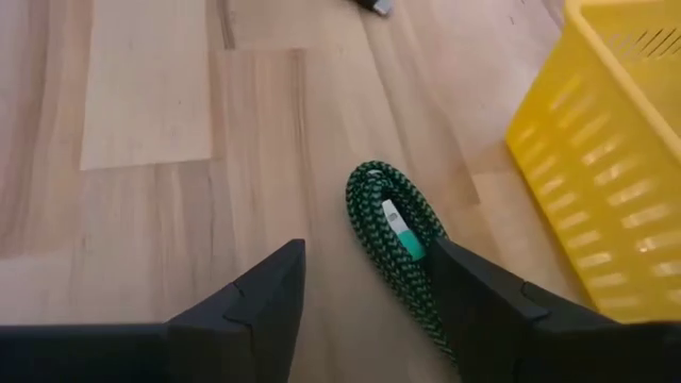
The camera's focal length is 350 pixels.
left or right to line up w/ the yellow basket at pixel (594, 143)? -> Right.
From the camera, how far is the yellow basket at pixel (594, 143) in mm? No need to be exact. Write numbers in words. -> One hundred millimetres.
